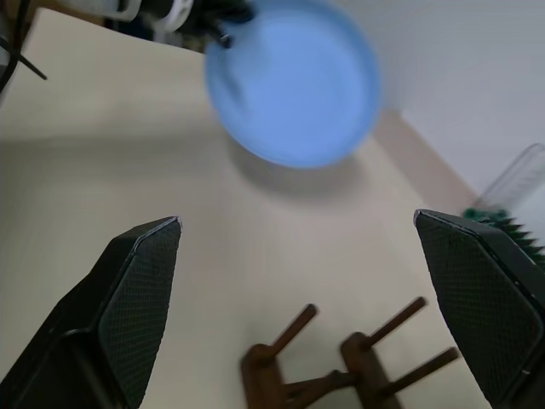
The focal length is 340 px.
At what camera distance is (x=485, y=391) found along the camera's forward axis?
0.070 meters

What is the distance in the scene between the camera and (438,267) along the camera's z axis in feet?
0.291

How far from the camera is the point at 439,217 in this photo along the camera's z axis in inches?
3.50

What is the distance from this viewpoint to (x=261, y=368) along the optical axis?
0.780ft

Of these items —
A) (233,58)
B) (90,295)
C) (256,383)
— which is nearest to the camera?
(90,295)

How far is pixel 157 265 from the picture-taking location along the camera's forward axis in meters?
0.082

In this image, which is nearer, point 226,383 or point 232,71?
point 226,383

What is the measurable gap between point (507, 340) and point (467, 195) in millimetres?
674

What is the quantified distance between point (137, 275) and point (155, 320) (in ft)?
0.052

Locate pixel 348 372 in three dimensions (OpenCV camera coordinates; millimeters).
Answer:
(65, 137, 273)

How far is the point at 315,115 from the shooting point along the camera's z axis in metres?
0.401

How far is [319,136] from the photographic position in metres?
0.401

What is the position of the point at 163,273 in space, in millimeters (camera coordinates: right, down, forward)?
(-27, 18, 86)

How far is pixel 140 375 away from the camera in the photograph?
70 mm

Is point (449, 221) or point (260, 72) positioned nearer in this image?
point (449, 221)

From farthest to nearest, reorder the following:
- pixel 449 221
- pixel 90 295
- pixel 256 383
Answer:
pixel 256 383 → pixel 449 221 → pixel 90 295

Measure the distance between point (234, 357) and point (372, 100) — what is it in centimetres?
32.3

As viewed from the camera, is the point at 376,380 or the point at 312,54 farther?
the point at 312,54

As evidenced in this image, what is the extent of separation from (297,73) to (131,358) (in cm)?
38.3

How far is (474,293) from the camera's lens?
7.3 cm

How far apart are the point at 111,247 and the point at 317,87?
372mm

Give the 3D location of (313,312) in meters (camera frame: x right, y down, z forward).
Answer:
(0.027, 0.064, 0.199)
